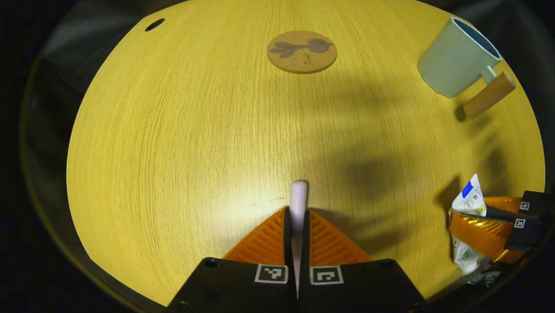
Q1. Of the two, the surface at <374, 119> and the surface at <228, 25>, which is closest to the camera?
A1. surface at <374, 119>

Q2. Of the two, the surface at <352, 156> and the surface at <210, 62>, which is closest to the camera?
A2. surface at <352, 156>

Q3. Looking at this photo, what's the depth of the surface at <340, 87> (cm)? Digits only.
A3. 18.1

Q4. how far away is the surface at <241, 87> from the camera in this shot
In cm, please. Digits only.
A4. 18.7

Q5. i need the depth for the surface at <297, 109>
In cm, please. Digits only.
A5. 17.6

